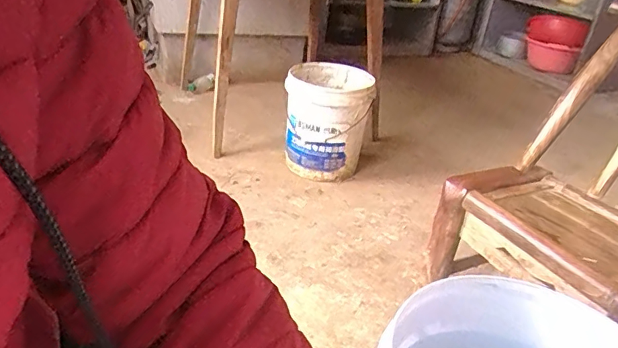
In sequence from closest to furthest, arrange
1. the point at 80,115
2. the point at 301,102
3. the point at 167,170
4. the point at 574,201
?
1. the point at 80,115
2. the point at 167,170
3. the point at 574,201
4. the point at 301,102

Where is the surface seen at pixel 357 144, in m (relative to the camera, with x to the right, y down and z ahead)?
(0.144, -0.088, 1.434)

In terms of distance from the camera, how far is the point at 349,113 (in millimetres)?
1336

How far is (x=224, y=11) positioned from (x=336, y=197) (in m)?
0.635

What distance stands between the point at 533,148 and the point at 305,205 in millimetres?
590

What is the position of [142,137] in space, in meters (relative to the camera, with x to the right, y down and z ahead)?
(-0.082, -0.018, 0.234)

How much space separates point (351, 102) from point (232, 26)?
428 millimetres

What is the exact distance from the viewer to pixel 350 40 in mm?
2606

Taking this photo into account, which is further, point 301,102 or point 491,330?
point 301,102

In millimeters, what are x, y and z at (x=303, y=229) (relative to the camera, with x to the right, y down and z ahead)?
(-13, 145, 1256)

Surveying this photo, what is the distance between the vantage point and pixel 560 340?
57.1 centimetres

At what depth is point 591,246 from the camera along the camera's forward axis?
2.656 feet

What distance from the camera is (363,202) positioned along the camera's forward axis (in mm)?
1404

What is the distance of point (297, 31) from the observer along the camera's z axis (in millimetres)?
2008

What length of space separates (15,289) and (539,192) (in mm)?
964

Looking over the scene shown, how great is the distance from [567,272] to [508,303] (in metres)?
0.200

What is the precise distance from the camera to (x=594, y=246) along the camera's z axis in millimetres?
807

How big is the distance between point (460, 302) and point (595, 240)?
388 mm

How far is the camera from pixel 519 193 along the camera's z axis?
945 millimetres

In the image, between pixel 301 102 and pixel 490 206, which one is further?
pixel 301 102

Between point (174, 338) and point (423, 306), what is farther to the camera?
point (423, 306)

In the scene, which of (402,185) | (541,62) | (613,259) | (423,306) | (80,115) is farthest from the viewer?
(541,62)

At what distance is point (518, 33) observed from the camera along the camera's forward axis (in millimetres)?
2640
